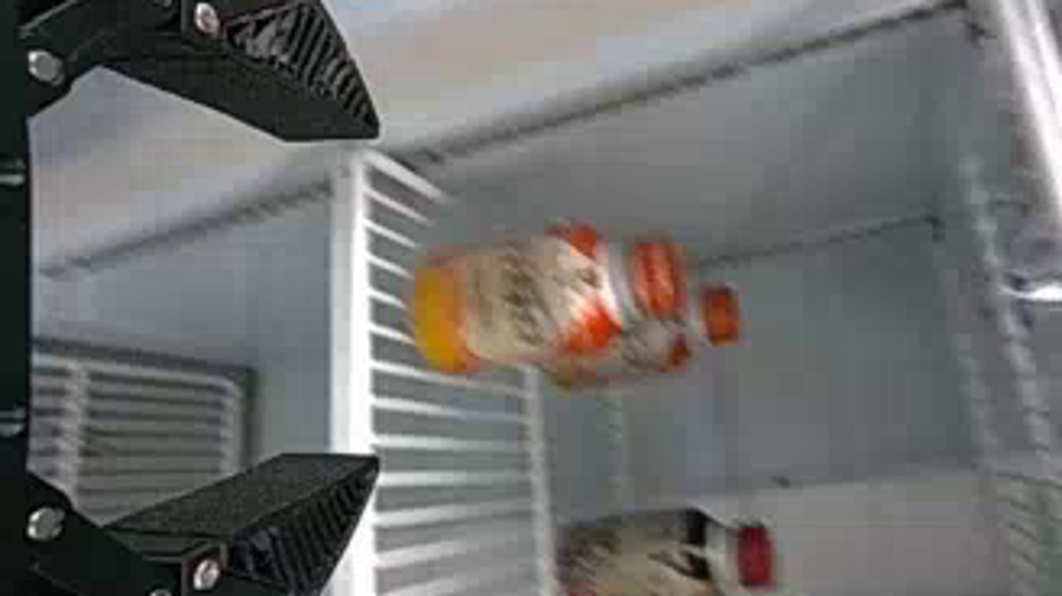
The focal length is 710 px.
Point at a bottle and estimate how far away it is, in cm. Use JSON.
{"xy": [649, 565], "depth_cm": 40.4}
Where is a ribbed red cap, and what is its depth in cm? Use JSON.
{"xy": [752, 536], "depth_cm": 40.7}
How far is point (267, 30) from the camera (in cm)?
13.9
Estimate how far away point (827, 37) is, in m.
0.305
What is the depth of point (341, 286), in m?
0.314
